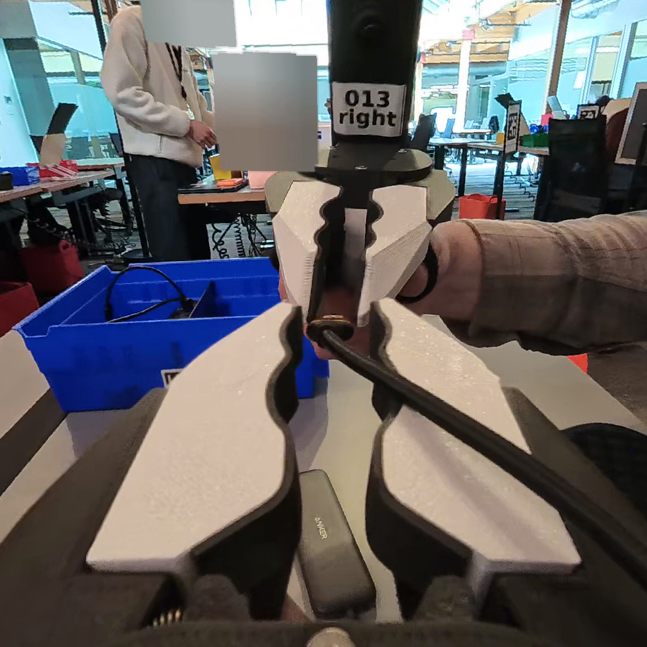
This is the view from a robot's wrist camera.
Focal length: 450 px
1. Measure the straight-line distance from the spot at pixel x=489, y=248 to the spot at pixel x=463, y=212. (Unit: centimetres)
466.0 centimetres
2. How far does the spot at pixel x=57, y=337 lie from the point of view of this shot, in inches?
17.0 inches
